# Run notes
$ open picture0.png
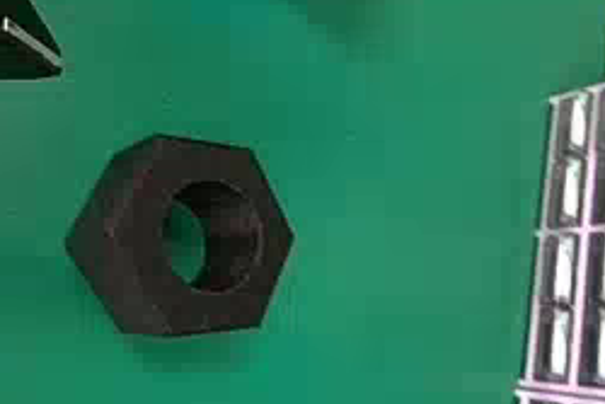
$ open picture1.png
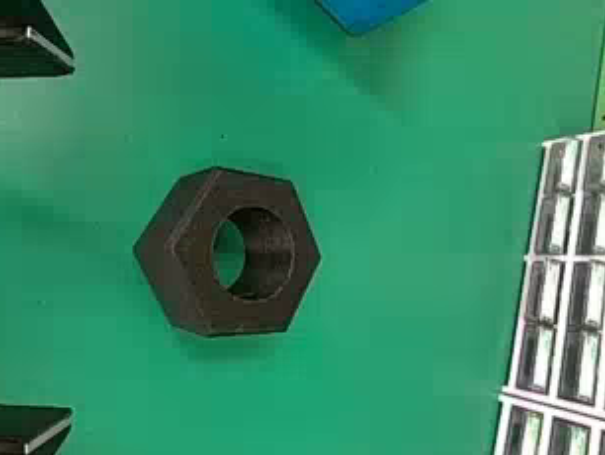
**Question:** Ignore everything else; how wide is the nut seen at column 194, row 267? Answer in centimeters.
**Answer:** 10.1 centimetres.

